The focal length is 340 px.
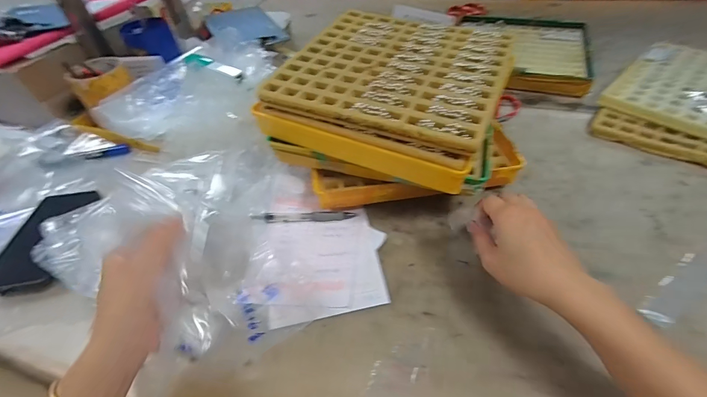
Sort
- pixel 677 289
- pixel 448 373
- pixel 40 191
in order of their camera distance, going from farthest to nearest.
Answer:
pixel 40 191 → pixel 677 289 → pixel 448 373

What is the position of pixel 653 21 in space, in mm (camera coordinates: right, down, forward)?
(735, -435, 835)

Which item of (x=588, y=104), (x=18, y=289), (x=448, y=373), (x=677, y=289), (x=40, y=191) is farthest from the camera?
(x=588, y=104)

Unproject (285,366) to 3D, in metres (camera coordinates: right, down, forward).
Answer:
(-0.063, 0.158, 0.322)

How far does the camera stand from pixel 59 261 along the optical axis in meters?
0.40

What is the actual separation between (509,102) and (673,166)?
0.25m

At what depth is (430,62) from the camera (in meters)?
0.43

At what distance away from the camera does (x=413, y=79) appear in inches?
15.85

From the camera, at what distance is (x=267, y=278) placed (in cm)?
38.4

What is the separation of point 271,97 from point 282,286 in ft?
0.70

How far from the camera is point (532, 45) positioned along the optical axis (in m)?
0.69

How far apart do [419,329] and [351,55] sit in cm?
34.7

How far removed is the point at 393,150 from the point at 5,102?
83.2 cm

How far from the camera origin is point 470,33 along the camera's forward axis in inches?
18.94

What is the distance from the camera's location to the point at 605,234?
1.320ft

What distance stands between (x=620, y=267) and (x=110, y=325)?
0.49 meters

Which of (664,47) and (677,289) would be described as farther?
(664,47)

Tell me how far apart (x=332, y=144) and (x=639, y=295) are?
358mm

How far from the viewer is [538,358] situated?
314 millimetres

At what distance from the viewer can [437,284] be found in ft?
1.23

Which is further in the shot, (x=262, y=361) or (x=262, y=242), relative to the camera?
(x=262, y=242)

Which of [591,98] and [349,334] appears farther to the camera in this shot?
[591,98]

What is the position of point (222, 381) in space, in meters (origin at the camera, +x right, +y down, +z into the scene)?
(-0.122, 0.171, 0.321)
